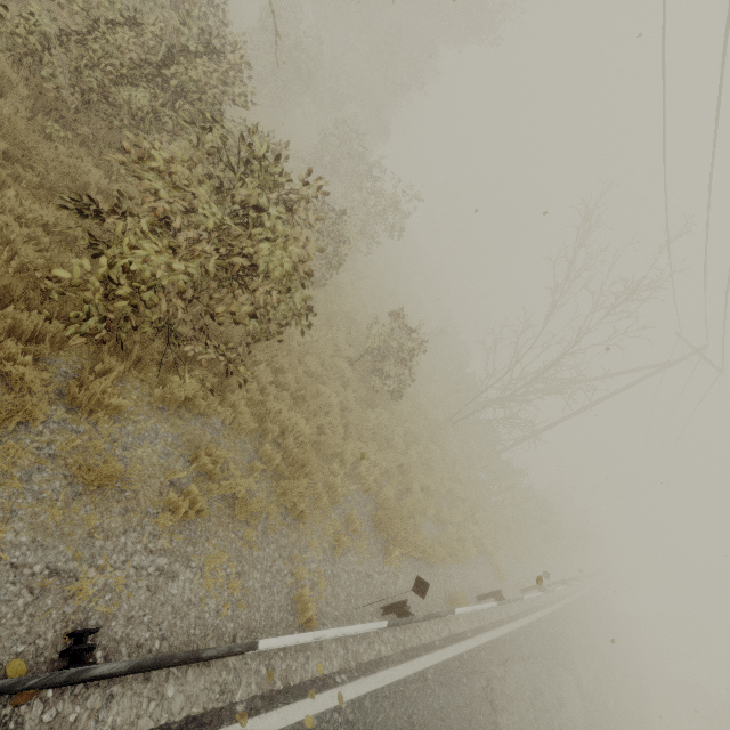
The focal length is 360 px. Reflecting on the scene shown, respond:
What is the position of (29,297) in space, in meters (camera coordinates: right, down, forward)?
(-3.82, -0.77, 4.15)

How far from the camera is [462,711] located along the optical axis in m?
6.74

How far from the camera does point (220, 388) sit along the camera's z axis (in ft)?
20.9

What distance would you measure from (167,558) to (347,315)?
10.3m

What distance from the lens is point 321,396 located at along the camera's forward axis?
26.3 feet

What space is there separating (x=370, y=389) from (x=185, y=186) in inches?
318

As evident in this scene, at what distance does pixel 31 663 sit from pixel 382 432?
759 centimetres

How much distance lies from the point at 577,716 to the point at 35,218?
18208 mm

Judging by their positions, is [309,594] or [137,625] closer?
[137,625]

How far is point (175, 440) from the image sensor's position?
4.90m

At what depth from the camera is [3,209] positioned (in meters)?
4.51

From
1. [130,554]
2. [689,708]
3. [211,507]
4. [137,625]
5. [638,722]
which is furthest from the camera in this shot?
[689,708]

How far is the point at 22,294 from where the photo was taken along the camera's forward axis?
4.08m

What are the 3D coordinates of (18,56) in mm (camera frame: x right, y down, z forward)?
(-5261, -4689, 5547)

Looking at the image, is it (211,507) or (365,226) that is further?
(365,226)

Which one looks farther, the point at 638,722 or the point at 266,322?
the point at 638,722

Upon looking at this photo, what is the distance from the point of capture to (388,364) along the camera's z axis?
444 inches

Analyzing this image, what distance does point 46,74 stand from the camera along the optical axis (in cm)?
554

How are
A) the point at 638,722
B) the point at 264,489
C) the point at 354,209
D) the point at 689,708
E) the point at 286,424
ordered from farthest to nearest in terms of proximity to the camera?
1. the point at 689,708
2. the point at 638,722
3. the point at 354,209
4. the point at 286,424
5. the point at 264,489

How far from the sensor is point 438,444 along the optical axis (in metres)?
14.2
